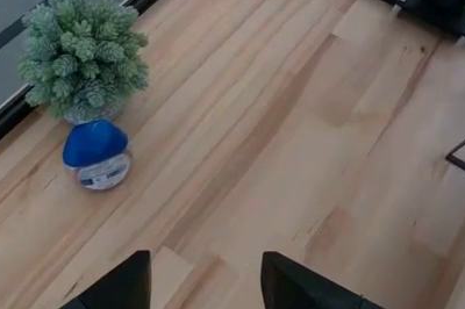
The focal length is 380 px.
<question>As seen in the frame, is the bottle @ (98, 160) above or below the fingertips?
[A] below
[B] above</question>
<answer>[B]</answer>
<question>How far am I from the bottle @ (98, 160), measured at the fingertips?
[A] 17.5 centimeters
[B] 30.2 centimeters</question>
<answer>[B]</answer>
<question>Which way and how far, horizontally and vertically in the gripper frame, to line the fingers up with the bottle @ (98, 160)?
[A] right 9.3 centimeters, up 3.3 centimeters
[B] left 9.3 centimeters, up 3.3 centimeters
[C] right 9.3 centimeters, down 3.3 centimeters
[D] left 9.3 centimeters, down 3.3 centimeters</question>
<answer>[D]</answer>
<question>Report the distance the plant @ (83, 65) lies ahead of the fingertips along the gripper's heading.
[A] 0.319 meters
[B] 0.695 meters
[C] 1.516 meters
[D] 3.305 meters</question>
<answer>[A]</answer>
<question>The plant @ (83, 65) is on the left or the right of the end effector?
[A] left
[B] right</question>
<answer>[A]</answer>
